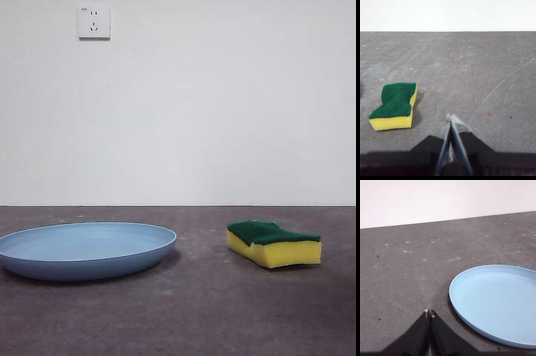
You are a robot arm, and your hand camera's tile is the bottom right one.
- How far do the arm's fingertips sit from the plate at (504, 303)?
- approximately 22.7 cm
